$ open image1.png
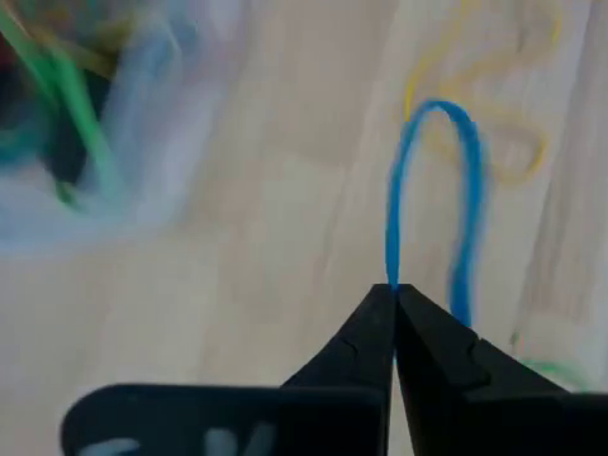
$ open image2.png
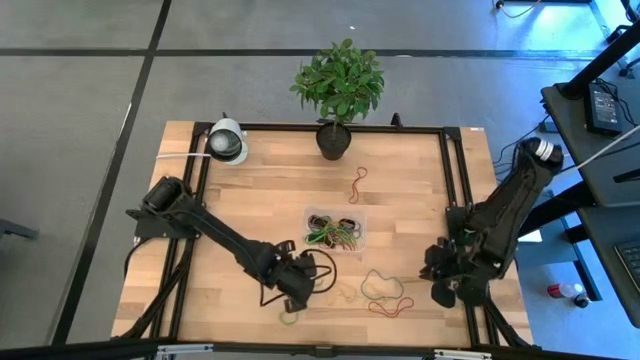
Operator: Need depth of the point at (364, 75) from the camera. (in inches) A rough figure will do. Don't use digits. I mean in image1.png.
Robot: Eight inches
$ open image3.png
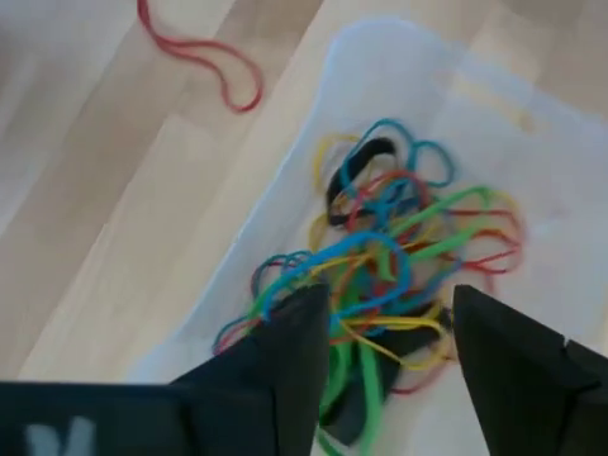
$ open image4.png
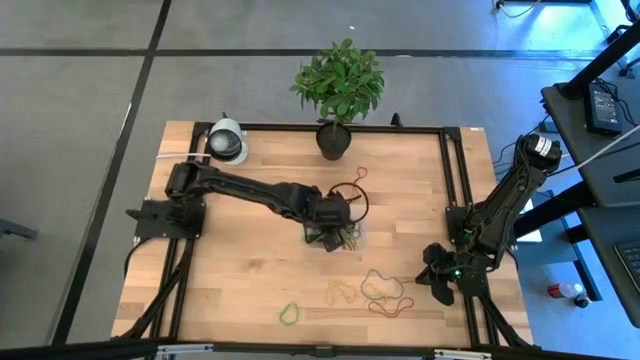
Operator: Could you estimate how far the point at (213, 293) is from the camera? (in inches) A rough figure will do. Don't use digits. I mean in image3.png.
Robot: Nine inches
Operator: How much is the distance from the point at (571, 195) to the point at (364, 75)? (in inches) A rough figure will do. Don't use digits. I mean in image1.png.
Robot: Five inches
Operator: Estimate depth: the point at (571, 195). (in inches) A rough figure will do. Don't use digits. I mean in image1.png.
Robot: Seven inches
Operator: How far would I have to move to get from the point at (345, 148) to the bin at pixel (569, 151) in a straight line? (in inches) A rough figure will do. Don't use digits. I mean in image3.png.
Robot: Five inches
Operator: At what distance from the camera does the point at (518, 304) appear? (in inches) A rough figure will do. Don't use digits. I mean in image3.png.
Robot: Nine inches
